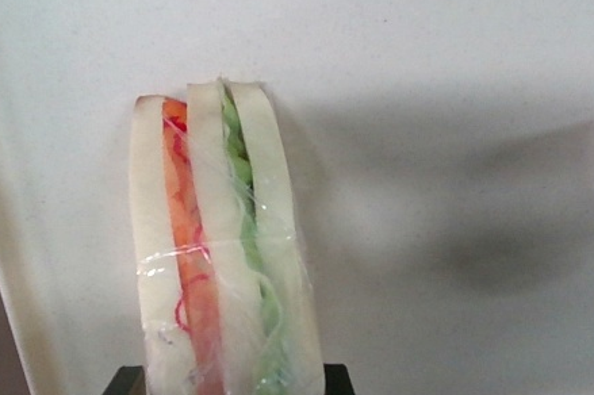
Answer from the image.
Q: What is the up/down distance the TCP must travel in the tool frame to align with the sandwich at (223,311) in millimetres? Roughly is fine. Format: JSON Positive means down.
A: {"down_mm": -29}
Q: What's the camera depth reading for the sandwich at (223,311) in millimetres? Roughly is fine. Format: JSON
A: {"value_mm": 129}
